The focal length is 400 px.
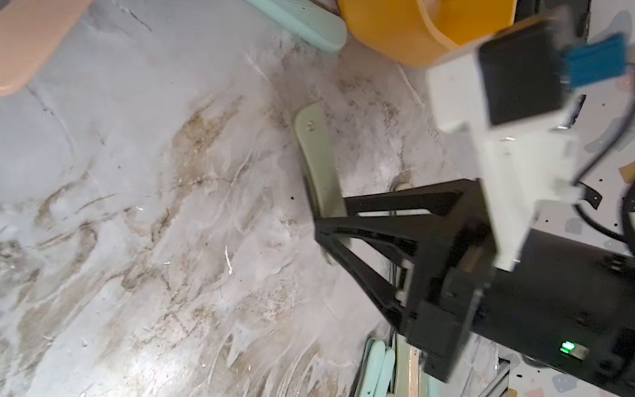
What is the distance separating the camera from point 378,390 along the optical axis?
0.382 metres

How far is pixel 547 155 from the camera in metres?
0.188

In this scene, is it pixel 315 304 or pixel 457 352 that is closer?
pixel 457 352

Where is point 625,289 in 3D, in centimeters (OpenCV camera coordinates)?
(12.7, 3.8, 19.5)

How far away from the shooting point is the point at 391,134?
382mm

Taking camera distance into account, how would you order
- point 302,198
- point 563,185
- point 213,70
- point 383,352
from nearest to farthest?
point 563,185 → point 213,70 → point 302,198 → point 383,352

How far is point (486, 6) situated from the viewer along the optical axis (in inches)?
14.99

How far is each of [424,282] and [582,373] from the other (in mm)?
74

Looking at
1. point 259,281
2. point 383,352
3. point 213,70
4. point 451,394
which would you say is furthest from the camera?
point 451,394

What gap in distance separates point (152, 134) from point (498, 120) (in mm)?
158

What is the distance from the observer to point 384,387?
1.279ft

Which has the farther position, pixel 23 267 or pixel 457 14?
pixel 457 14

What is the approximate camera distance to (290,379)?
301mm

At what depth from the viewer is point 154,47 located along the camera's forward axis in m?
0.207

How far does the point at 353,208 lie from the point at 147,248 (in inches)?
5.33

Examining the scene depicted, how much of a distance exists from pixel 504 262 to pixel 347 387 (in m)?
0.213

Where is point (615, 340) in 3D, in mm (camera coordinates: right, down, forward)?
(122, 57, 189)

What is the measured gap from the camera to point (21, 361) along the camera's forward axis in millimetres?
159

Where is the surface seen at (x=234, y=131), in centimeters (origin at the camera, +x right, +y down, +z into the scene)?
(-5.3, -3.7, 24.9)

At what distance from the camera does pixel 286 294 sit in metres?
0.292

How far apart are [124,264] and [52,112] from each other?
7.6 centimetres

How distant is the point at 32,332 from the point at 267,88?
0.620 feet

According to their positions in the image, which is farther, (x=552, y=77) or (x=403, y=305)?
(x=403, y=305)
